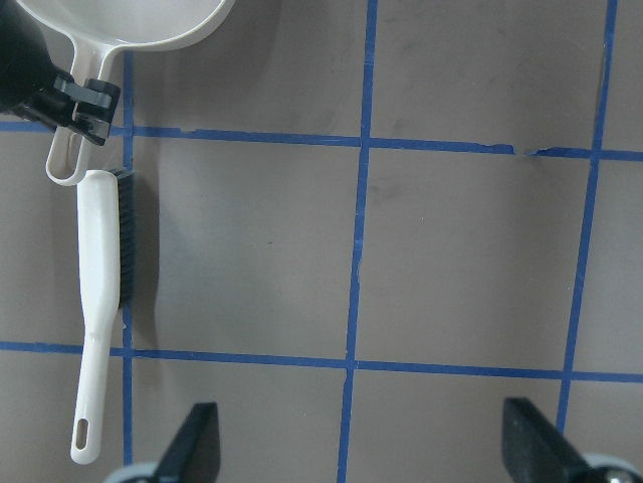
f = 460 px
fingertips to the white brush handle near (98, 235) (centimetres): 36.3
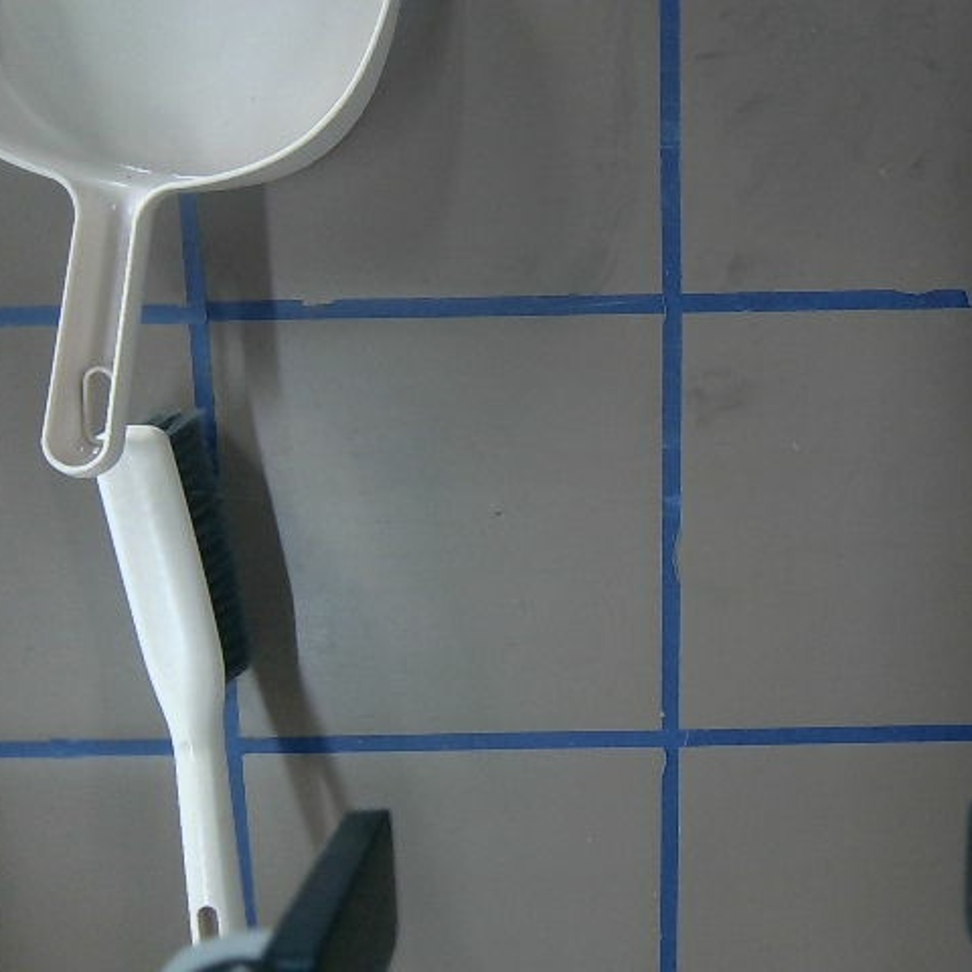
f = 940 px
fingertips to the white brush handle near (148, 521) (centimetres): 36.8
